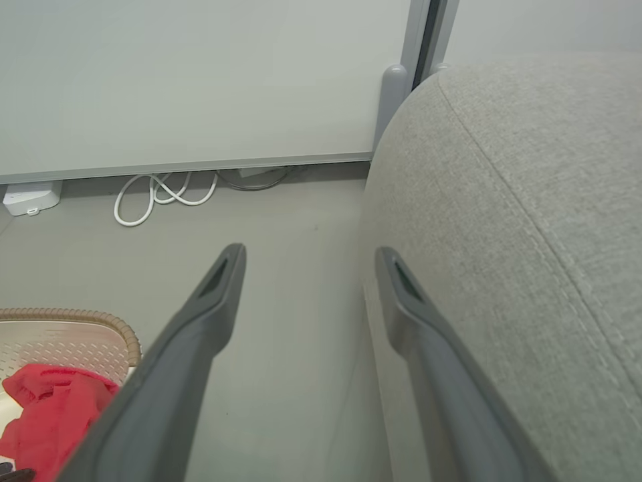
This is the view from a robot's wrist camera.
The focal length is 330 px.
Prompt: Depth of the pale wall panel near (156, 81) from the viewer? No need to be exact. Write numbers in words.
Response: fifty centimetres

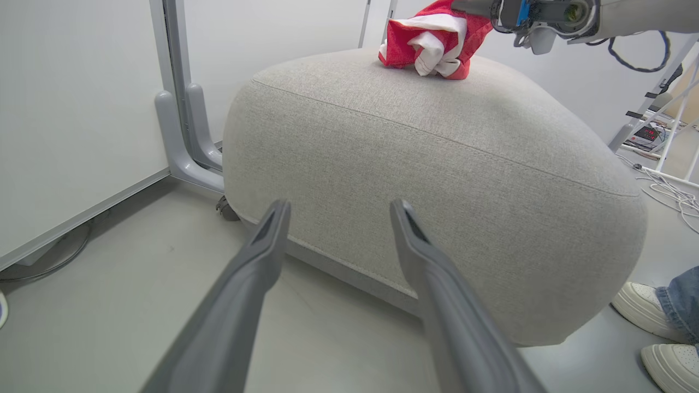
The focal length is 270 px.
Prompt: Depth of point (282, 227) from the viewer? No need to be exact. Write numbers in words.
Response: nine centimetres

